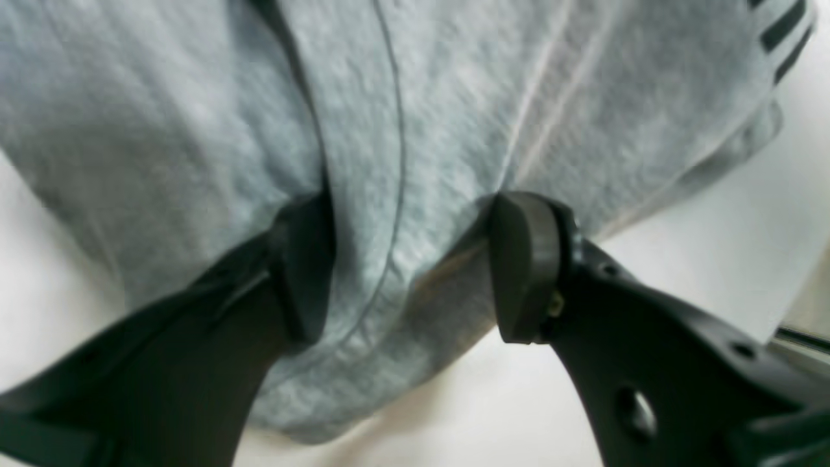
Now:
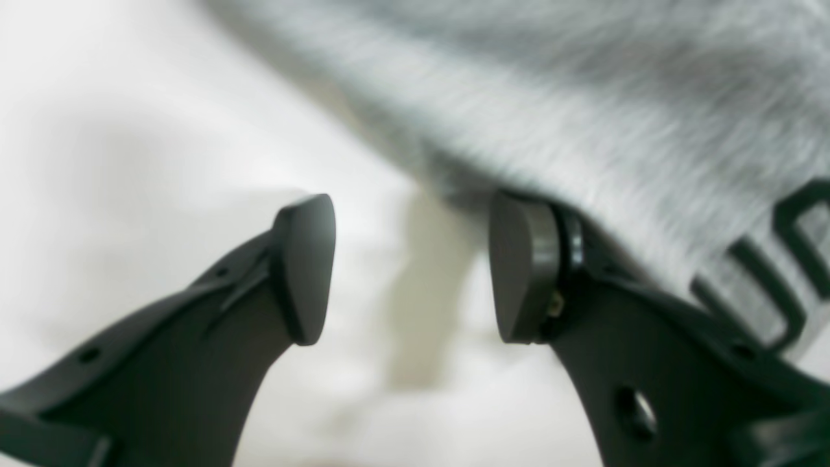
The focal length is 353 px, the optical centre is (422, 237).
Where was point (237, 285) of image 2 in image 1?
on the gripper
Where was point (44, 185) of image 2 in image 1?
out of view
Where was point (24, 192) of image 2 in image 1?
out of view
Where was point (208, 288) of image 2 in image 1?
on the gripper
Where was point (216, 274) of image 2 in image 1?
on the gripper
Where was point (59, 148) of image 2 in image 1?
out of view
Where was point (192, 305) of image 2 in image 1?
on the gripper
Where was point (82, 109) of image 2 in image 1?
out of view
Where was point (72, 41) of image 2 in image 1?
out of view
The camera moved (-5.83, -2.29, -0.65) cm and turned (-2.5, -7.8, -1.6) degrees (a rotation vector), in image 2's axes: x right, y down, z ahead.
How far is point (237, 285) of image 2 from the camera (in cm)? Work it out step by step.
Same point in image 1: it moves with the camera, so can't triangulate
Depth ≈ 7.4 cm
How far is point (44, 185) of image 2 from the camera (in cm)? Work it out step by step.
Same point in image 1: out of view, so can't triangulate
Depth ≈ 15.4 cm
